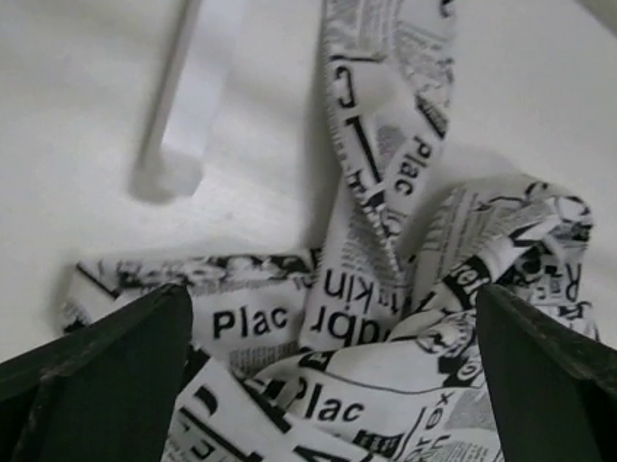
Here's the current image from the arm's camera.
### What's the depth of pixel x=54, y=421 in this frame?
about 8.4 centimeters

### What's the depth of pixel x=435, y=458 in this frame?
about 42.9 centimeters

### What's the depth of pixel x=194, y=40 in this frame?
about 35.3 centimeters

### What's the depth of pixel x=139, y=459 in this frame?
about 11.6 centimeters

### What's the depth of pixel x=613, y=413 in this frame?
about 6.9 centimeters

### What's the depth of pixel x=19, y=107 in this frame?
about 32.0 centimeters

